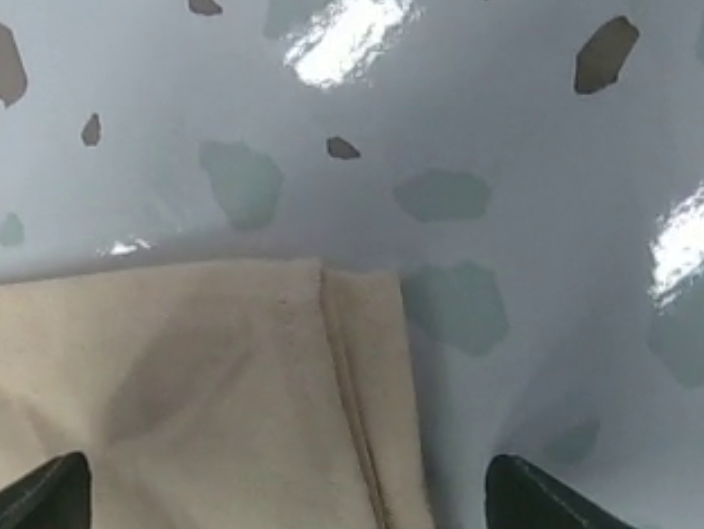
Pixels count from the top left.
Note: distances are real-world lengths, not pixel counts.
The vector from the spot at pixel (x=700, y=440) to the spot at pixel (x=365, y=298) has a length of 60mm.
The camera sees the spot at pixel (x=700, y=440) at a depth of 146mm.
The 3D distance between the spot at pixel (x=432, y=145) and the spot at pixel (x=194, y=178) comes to 37mm.
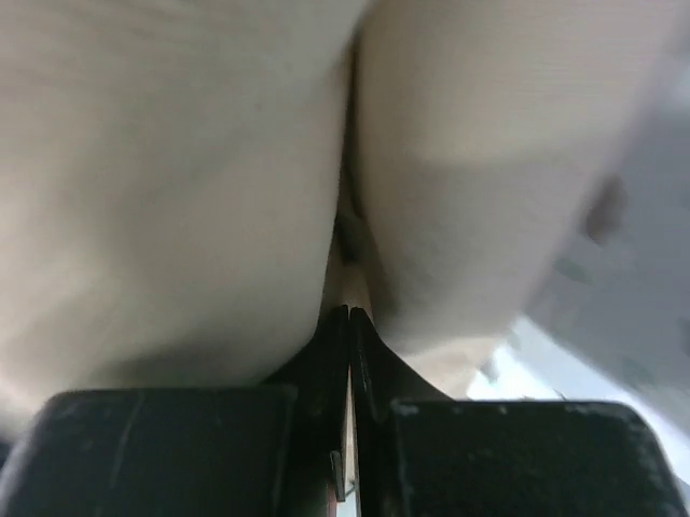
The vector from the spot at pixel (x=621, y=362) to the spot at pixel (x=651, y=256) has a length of 37mm.
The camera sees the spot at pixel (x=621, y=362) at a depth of 101mm.
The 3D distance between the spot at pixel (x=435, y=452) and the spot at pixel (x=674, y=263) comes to 67mm.
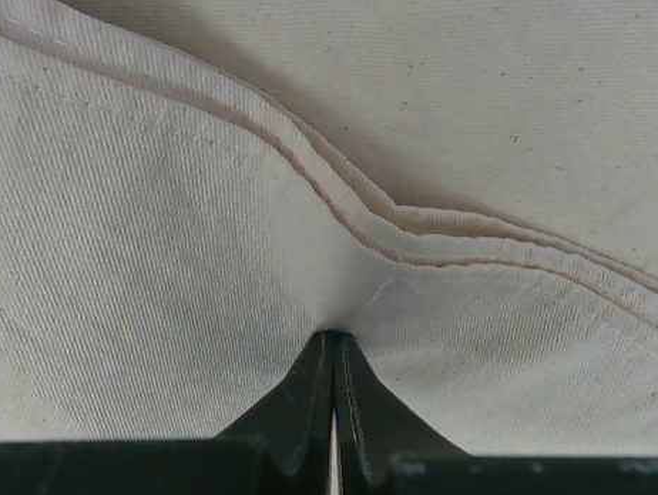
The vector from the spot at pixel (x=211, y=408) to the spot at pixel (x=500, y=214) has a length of 91mm.
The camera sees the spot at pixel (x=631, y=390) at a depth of 142mm.
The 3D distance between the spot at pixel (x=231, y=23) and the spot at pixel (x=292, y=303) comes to 61mm.
